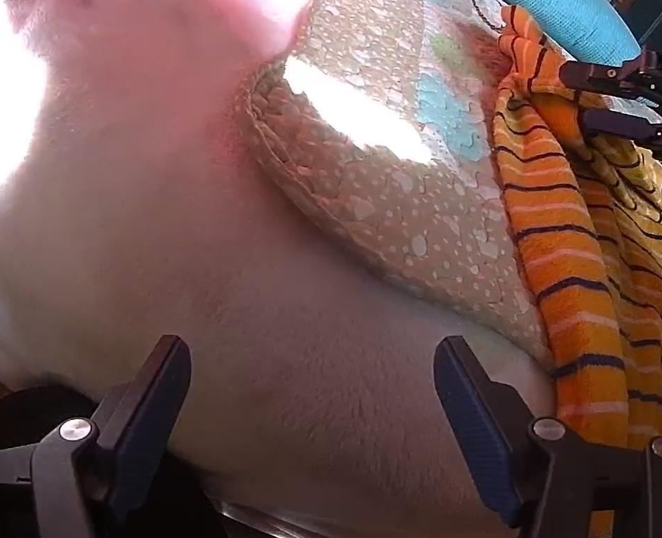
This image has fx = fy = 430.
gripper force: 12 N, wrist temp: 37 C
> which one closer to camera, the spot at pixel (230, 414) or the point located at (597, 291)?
The spot at pixel (230, 414).
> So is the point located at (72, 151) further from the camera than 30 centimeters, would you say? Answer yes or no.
No.
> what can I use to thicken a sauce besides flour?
Cornstarch mixed with cold water
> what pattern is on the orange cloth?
It has dark and light pinkish stripes.
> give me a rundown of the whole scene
A quilted, printed cloth lies on a pale pinkish surface, with an orange fabric bunched up on the right and something light blue at the top right. Dark gripper fingers stick in from the bottom, and more dark gripper-like parts show at the right edge. Bright light is washing out a few patches.
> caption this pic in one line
A wrist camera view of dark gripper fingers over a pale surface with several colorful cloths on it.
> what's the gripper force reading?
The gripper force reads 12 N.
